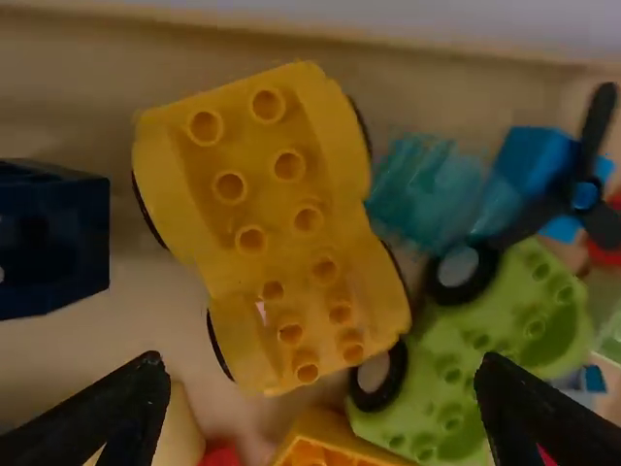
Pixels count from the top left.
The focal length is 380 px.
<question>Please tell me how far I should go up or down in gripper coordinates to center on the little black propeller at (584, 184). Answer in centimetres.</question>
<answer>3.4 cm up.</answer>
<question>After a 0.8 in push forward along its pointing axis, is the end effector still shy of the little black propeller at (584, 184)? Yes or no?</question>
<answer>Yes.</answer>
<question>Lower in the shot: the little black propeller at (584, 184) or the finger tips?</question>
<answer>The finger tips.</answer>
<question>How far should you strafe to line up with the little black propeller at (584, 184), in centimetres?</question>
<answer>8.7 cm right.</answer>
